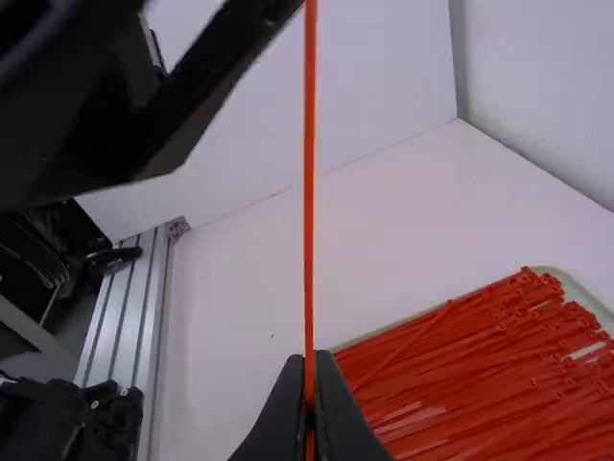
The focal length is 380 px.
Is the spot at [70, 361] at a shallower depth than the spot at [179, 175]?
[a] Yes
[b] No
Answer:
[b]
What's the depth to the spot at [523, 397]?
[a] 0.369 m
[b] 1.192 m
[c] 0.663 m
Answer:
[a]
Estimate the distance between the camera and the spot at [485, 120].
[a] 0.377 m
[b] 0.750 m
[c] 0.190 m
Answer:
[b]
Checking: how far is the spot at [380, 299] from my camera right now?
[a] 0.238 m
[b] 1.115 m
[c] 0.516 m
Answer:
[c]
What's the depth to the spot at [230, 295]?
[a] 1.629 m
[b] 0.998 m
[c] 0.374 m
[d] 0.611 m
Answer:
[d]
I'd like the distance from the camera to the spot at [264, 150].
[a] 0.499 m
[b] 0.736 m
[c] 1.088 m
Answer:
[b]
How far would I have to move to get from the spot at [230, 295] to the spot at [485, 120] in a straight line?
[a] 0.298 m
[b] 2.422 m
[c] 0.599 m
[d] 1.204 m
Answer:
[c]
How far is the spot at [523, 397] away from the spot at [179, 175]?
[a] 0.062 m
[b] 0.646 m
[c] 0.135 m
[d] 0.295 m
Answer:
[b]
